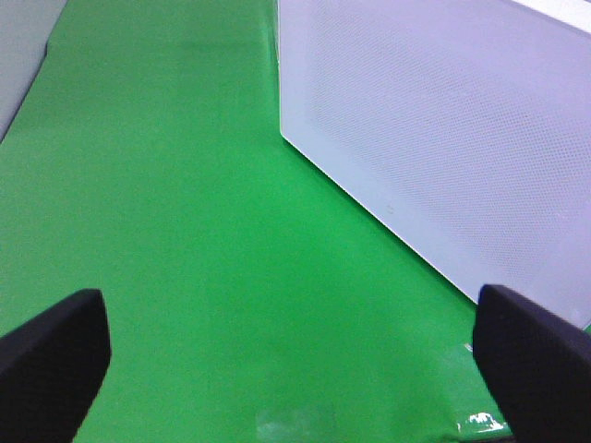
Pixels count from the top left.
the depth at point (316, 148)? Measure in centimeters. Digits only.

50.2

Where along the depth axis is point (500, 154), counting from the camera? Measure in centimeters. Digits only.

30.1

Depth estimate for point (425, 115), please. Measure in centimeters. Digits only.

34.2

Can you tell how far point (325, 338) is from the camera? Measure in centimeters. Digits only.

38.2

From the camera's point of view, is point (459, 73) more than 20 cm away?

yes

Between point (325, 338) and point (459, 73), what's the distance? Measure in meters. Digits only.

0.230

